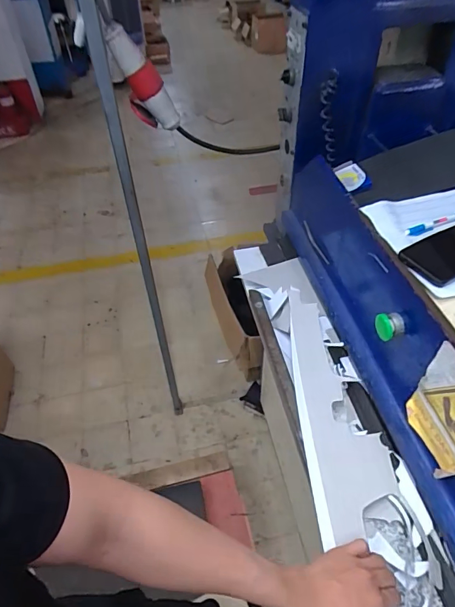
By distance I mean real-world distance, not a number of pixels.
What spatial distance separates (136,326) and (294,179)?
4.582ft

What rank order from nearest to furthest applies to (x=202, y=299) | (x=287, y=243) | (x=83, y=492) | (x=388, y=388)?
(x=83, y=492) → (x=388, y=388) → (x=287, y=243) → (x=202, y=299)

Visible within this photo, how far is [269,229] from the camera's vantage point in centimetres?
112.5

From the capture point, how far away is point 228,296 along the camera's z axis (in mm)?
2085

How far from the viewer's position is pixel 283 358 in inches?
30.78

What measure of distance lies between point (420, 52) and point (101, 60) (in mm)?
689

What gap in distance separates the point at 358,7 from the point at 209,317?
60.42 inches

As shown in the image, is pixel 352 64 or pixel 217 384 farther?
pixel 217 384

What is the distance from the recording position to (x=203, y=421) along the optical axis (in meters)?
1.74

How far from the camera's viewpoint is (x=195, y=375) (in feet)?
6.60

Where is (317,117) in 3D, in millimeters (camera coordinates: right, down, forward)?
(188, -388, 851)

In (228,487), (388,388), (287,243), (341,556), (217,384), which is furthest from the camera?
(217,384)

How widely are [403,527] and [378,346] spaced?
0.27 metres

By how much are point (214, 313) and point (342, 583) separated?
165.3cm

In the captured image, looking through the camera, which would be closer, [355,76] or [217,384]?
[355,76]

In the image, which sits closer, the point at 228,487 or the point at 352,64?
the point at 352,64

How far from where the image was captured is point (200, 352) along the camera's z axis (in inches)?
81.10

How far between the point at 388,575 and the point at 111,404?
147.3 cm

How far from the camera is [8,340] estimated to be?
2.04 metres

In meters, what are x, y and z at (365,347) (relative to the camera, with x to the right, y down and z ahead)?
(0.240, 0.077, 0.709)

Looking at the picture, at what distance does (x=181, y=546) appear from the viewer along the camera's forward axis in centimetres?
40.8

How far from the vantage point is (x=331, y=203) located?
75.7cm

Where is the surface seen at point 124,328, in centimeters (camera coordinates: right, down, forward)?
(-53.7, 13.0, 213.2)
